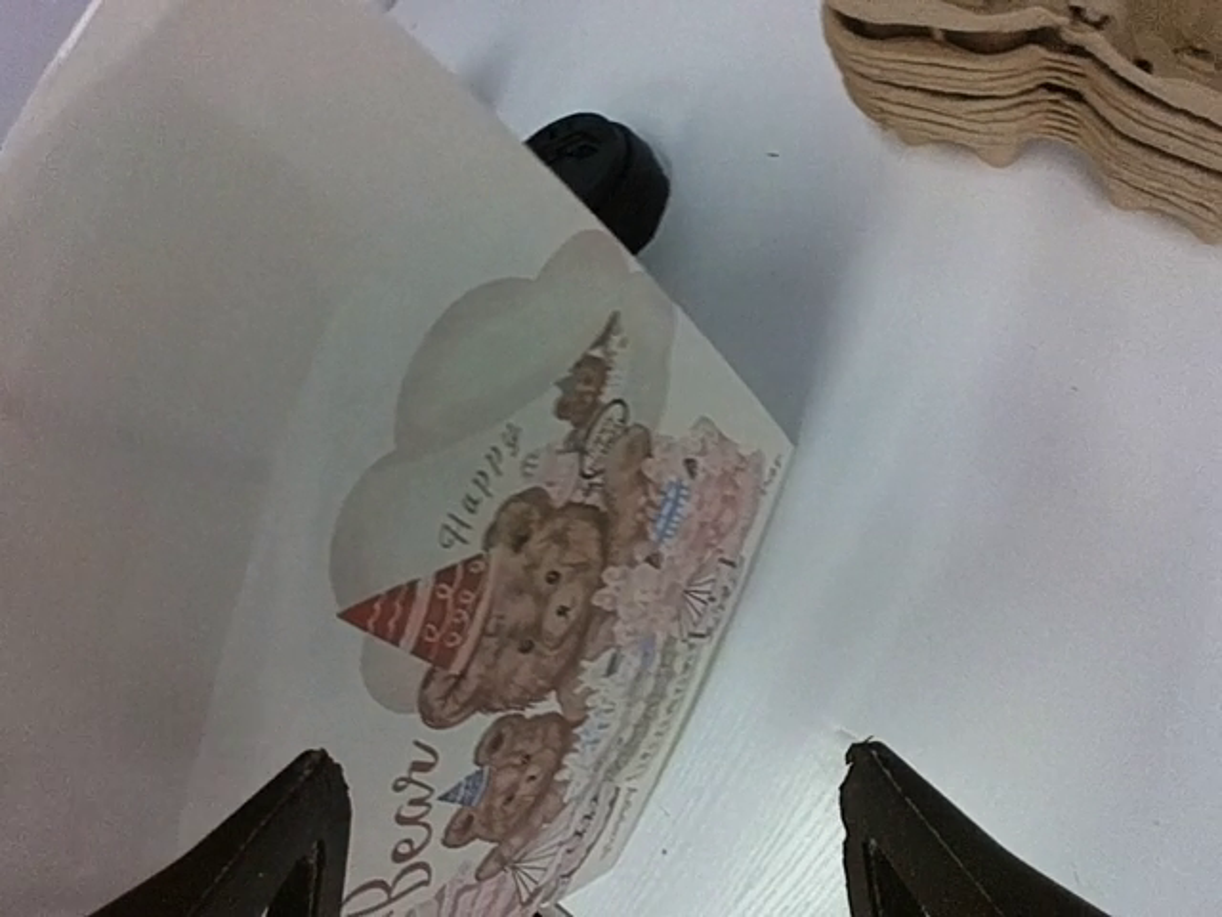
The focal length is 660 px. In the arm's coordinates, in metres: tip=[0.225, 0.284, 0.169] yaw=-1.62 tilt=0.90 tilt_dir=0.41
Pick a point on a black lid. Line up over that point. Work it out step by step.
Black lid: at (608, 167)
Going straight down, the gripper lands at: (809, 707)
Offset right in the image ≈ -0.062 m
Offset up in the image ≈ 0.257 m
Image right, in the arm's axes = (cos(yaw), sin(yaw)) = (cos(-1.62), sin(-1.62)) = (-0.049, -0.999)
Image up, in the arm's axes = (-sin(yaw), cos(yaw)) = (0.999, -0.049)
Move = offset right * image right + offset up * image up = -0.062 * (-0.049, -0.999) + 0.257 * (0.999, -0.049) = (0.260, 0.049) m
New position = tip + move = (0.225, 0.284) + (0.260, 0.049) = (0.485, 0.333) m
Distance to move = sqrt(0.260^2 + 0.049^2) = 0.265 m
Lined up to begin with (within 0.02 m)? 0.265 >= 0.02, so no
